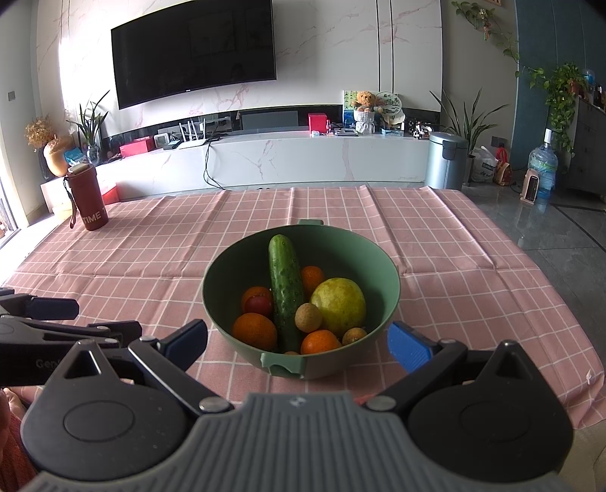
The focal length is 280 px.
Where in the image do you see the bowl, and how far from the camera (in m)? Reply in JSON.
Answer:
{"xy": [392, 303], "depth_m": 0.250}

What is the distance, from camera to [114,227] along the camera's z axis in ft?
1.869

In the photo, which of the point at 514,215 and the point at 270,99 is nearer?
the point at 514,215

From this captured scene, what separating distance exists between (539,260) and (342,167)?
1301mm

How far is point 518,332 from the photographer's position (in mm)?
272

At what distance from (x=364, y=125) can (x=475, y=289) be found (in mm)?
1636

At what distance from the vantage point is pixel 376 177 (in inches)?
69.88

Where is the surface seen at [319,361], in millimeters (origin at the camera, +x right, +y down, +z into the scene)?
(16, 81, 205)

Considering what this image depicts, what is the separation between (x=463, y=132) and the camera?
66.36 inches

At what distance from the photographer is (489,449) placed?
0.036 meters

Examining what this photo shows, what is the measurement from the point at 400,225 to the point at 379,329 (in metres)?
0.334

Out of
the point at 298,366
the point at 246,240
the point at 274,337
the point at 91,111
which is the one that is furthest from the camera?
the point at 91,111

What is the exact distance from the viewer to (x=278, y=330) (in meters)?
0.277

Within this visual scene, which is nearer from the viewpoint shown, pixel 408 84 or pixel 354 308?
pixel 354 308

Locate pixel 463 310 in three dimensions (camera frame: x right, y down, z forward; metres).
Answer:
(0.212, 0.072, 0.317)

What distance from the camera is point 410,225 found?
501 mm

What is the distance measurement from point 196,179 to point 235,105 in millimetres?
583

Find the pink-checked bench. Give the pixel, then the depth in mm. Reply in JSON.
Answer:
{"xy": [436, 242], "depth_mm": 450}

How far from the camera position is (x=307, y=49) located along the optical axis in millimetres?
1512
